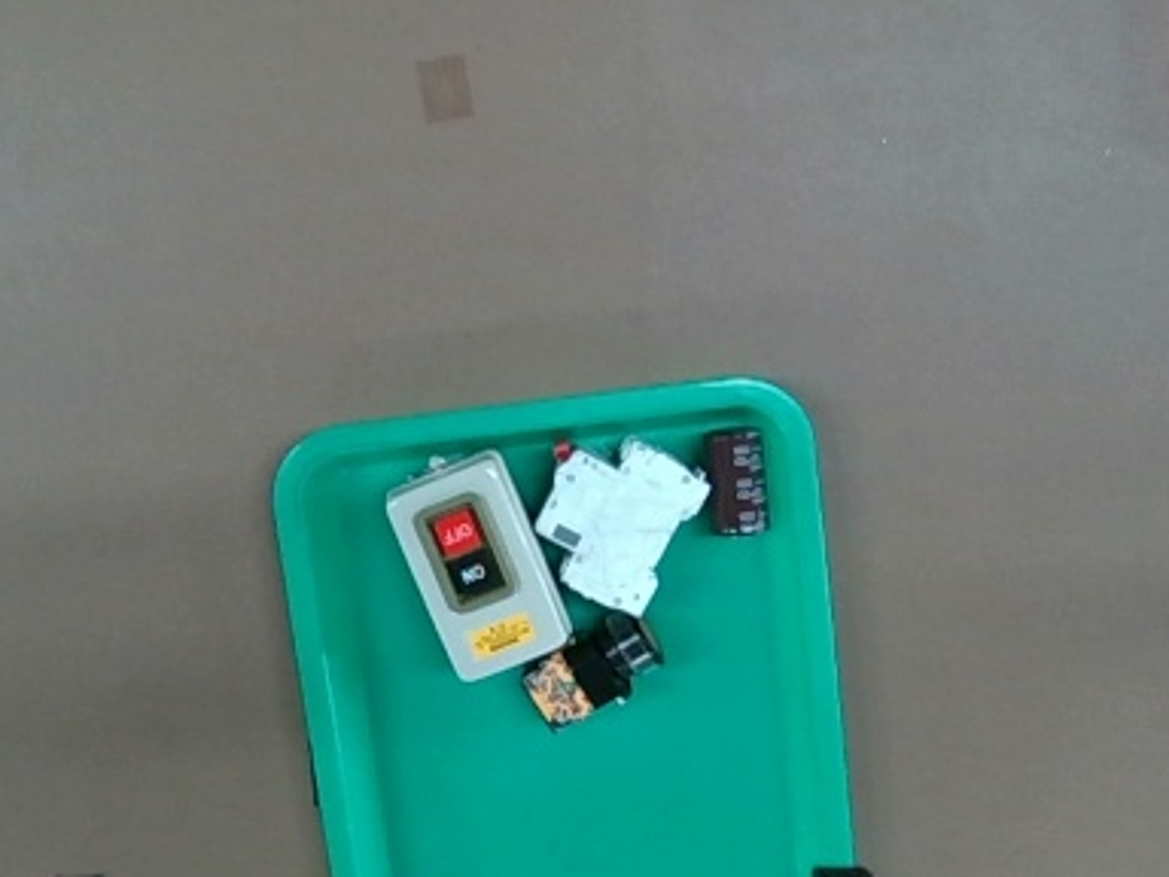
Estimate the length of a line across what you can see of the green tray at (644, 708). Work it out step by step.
True span ≈ 26.6 cm
Edges: (311, 750), (840, 685)
Span in the image = √((840 - 311)² + (750 - 685)²) = 533 px
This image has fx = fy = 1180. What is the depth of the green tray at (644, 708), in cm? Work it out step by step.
Depth = focal length · true span / span in the image = 1180 · 26.6 / 533 = 58.9 cm
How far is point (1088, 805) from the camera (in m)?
0.623
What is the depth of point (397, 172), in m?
0.575
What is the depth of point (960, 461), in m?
0.597
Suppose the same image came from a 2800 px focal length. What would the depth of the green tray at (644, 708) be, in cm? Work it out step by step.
Depth = focal length · true span / span in the image = 2800 · 26.6 / 533 = 139.7 cm
